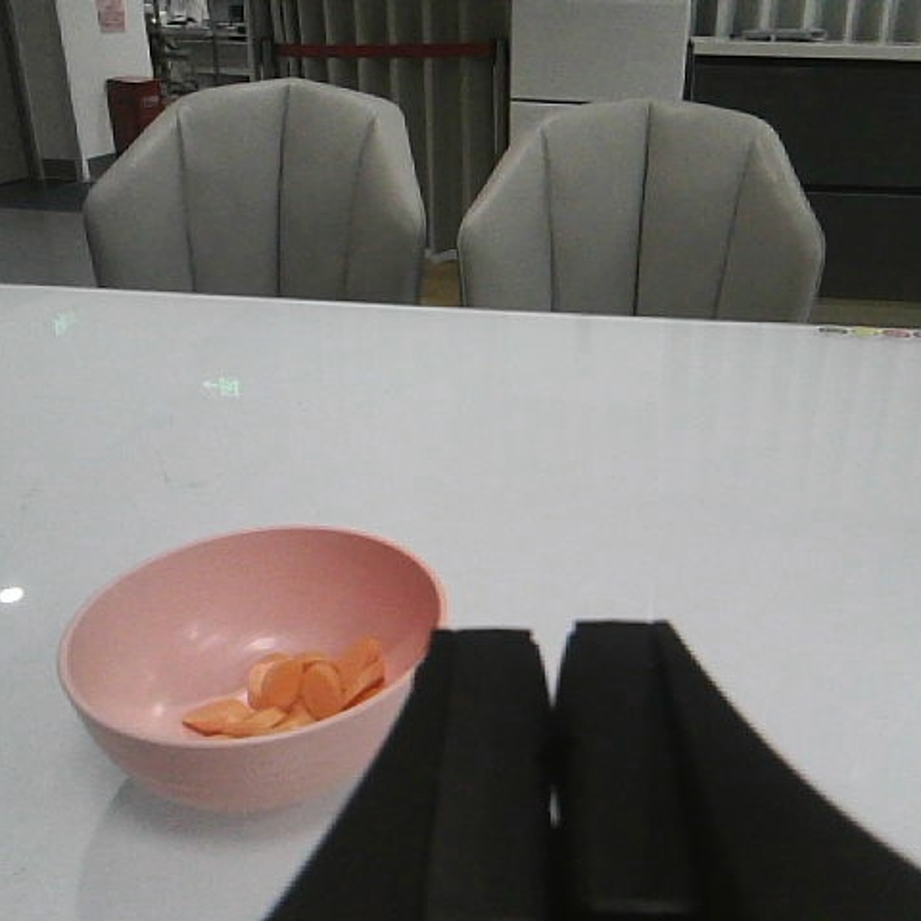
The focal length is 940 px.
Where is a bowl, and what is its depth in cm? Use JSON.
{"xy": [171, 637], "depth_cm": 38.8}
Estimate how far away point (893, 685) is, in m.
0.41
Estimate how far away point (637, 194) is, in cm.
132.6
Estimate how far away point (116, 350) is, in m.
0.79
